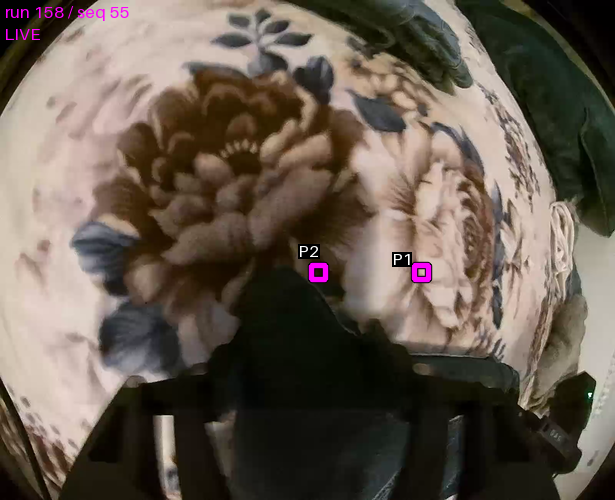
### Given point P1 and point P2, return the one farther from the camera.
point P1

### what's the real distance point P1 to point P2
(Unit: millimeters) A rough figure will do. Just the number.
72

